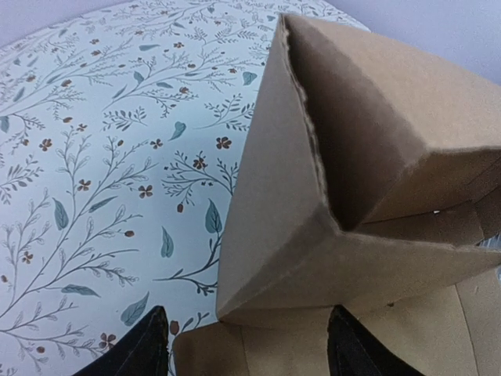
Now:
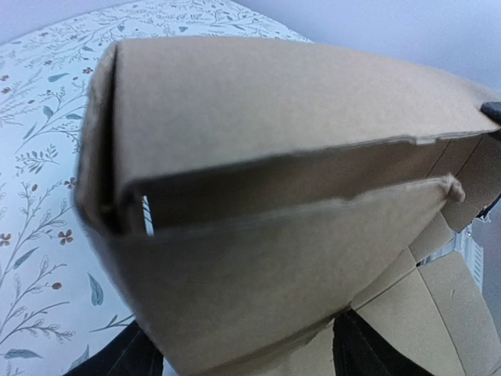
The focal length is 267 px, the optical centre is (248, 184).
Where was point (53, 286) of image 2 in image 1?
[126, 233]
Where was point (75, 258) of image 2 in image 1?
[152, 211]
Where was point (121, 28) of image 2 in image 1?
[211, 10]
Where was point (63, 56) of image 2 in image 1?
[153, 28]
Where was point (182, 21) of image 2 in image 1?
[270, 11]
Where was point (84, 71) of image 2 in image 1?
[174, 45]
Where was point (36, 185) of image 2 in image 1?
[122, 141]
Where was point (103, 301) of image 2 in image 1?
[172, 254]
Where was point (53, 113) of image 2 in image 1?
[144, 79]
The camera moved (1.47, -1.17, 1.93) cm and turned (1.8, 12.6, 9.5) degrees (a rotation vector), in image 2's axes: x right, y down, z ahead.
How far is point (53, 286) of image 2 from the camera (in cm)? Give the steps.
Match in image 1: (126, 233)
Lens distortion: too large to triangulate
Depth by eye ≈ 15.8 cm
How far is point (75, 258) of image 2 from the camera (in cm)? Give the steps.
Match in image 1: (152, 211)
Lens distortion: too large to triangulate
Depth by eye ≈ 17.7 cm
